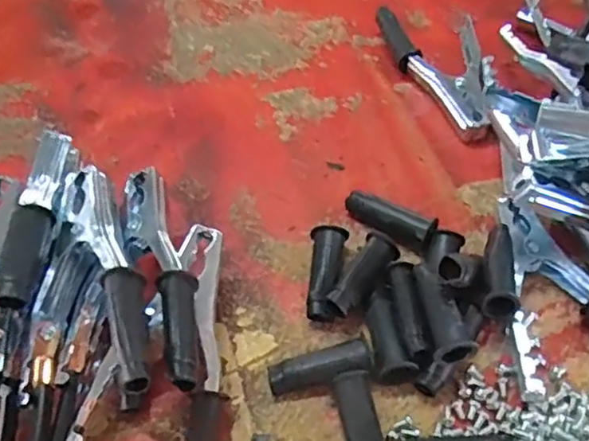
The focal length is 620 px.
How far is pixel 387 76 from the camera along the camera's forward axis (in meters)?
0.52

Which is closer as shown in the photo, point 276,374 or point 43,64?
point 276,374

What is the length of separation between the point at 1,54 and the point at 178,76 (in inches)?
6.10

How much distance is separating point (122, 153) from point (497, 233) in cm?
28.1

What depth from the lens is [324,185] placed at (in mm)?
453

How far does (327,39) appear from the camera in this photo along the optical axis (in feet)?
1.80

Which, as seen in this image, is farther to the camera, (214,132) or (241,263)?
(214,132)

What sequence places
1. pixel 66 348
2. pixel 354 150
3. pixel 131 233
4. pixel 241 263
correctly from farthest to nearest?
pixel 354 150
pixel 241 263
pixel 131 233
pixel 66 348

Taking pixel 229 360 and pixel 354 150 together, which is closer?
pixel 229 360

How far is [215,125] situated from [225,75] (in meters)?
0.06

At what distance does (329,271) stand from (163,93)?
0.22 m

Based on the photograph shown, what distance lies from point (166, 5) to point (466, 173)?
1.059 ft

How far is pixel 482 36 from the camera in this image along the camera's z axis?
0.54m

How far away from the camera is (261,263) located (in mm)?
414

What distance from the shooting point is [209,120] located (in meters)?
0.49

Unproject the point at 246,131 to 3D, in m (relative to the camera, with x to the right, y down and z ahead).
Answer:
(-0.037, -0.070, 0.485)

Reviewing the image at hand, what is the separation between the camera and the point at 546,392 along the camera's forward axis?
13.98 inches

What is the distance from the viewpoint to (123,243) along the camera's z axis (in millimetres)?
358

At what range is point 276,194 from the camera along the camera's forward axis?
449 millimetres

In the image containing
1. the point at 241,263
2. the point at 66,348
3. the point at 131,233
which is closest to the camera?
the point at 66,348

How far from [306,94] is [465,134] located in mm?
132

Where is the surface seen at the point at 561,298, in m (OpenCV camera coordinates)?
(0.173, 0.050, 0.398)

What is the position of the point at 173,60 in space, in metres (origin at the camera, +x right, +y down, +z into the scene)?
(-0.104, -0.137, 0.534)
